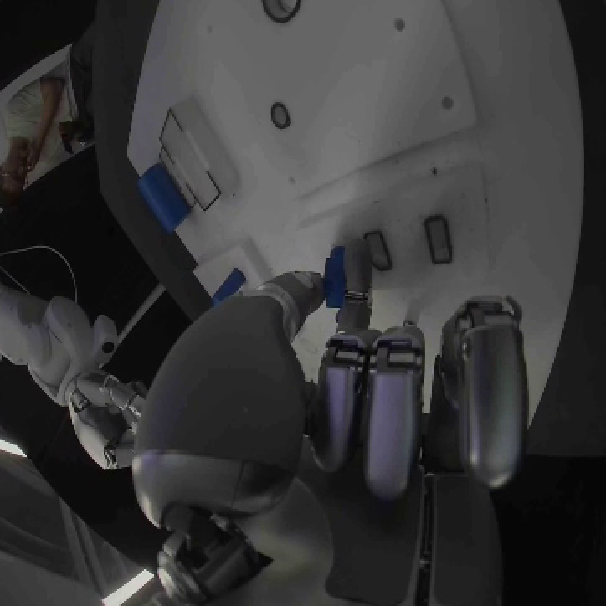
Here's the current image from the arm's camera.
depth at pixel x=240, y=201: 187mm
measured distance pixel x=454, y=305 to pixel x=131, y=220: 590mm
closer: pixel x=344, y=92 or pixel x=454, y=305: pixel x=344, y=92
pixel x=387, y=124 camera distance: 86mm
